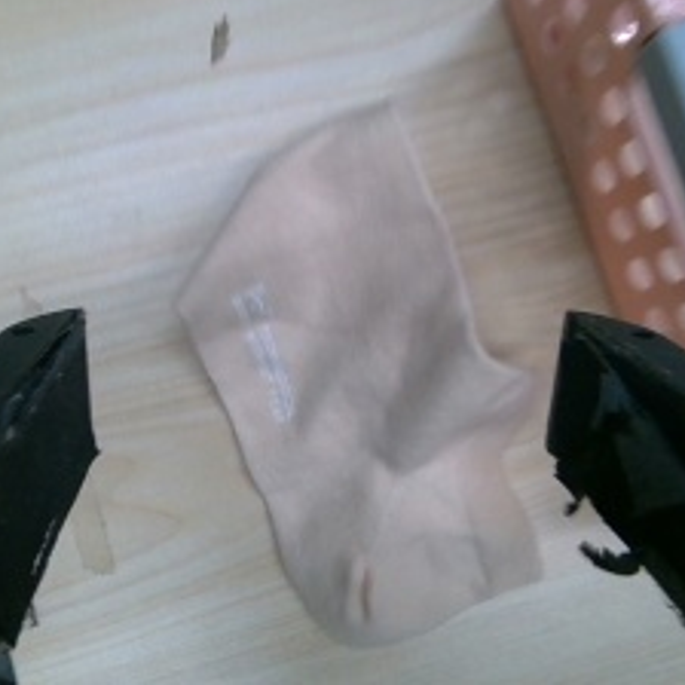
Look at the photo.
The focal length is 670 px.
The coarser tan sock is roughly 7.9 centimeters across.
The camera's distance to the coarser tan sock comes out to 20.6 centimeters.
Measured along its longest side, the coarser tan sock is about 14.8 centimeters.
